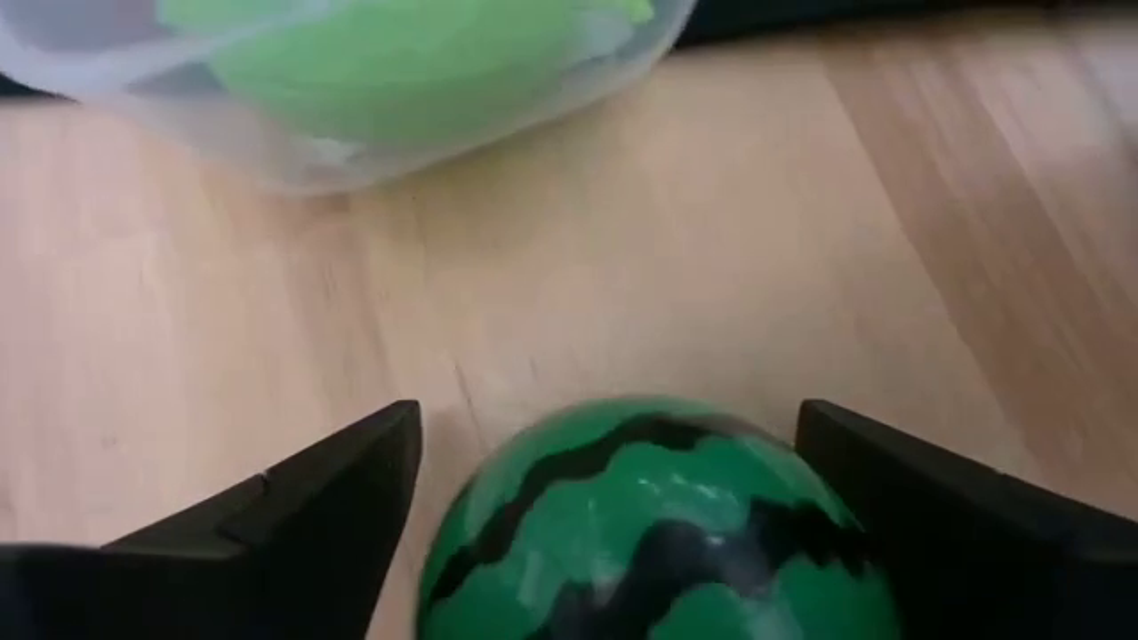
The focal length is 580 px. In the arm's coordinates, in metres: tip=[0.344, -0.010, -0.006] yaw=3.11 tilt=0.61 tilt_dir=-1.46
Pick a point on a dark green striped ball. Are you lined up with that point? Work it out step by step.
Dark green striped ball: pixel (658, 532)
Going straight down, the gripper lands at: (621, 421)
Offset right in the picture: about 0.003 m
Offset up in the picture: about -0.015 m
Picture right, in the arm's axes = (cos(yaw), sin(yaw)) = (cos(3.11), sin(3.11)) = (-1.000, 0.032)
Picture up, in the arm's axes = (-sin(yaw), cos(yaw)) = (-0.032, -1.000)
Move = offset right * picture right + offset up * picture up = 0.003 * (-1.000, 0.032) + (-0.015) * (-0.032, -1.000) = (-0.003, 0.015) m
New position = tip + move = (0.344, -0.010) + (-0.003, 0.015) = (0.341, 0.005) m
Distance to move = sqrt((-0.003)^2 + 0.015^2) = 0.015 m
Lined up (within 0.02 m)? 0.015 < 0.02, so yes
